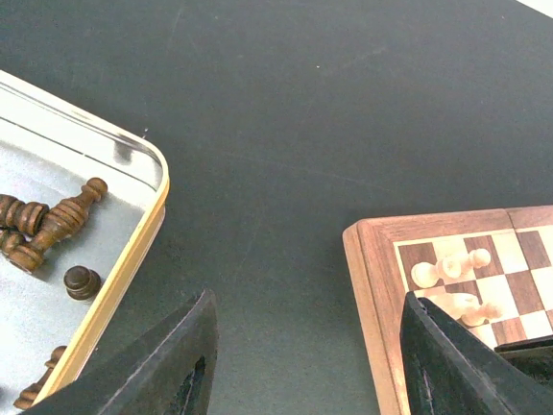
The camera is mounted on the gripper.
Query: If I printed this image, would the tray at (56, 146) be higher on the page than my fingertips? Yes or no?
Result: Yes.
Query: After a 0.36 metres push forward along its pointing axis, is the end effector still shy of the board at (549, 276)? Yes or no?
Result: No.
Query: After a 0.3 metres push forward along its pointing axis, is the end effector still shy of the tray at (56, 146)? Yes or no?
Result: No.
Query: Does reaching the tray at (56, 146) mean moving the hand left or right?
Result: Left.
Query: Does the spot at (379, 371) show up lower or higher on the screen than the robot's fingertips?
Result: Lower.
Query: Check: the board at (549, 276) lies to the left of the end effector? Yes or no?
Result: No.
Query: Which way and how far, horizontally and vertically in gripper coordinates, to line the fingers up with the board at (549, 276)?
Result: Right 0.190 metres, down 0.123 metres.
